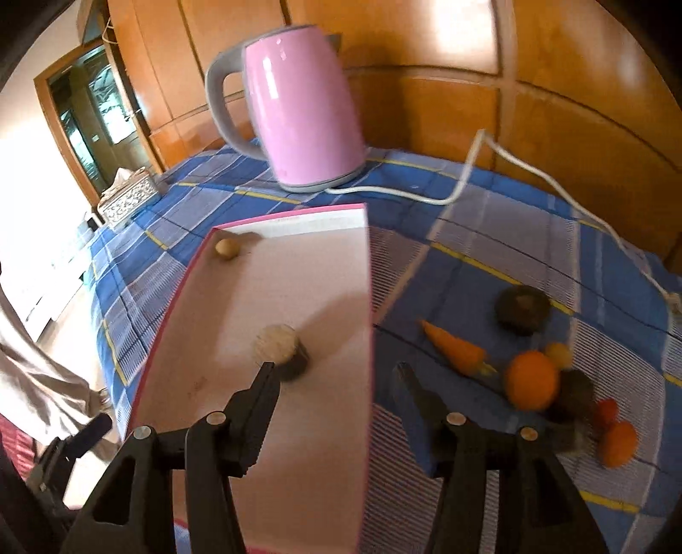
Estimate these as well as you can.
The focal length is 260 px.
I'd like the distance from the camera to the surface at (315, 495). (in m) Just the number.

0.13

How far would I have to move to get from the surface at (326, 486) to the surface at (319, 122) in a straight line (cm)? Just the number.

36

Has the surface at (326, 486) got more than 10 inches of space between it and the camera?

no

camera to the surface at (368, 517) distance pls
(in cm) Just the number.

12

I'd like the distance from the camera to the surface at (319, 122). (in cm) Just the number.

27

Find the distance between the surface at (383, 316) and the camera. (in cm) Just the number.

20

